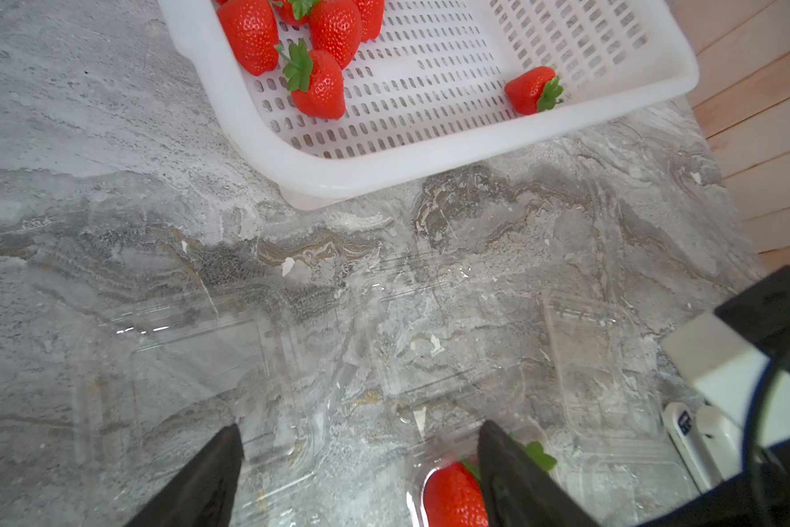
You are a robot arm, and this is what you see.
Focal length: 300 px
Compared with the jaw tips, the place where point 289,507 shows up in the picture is lower.
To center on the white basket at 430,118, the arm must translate right.
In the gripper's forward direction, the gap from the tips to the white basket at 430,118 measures 218 mm.
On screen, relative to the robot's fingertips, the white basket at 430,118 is higher.
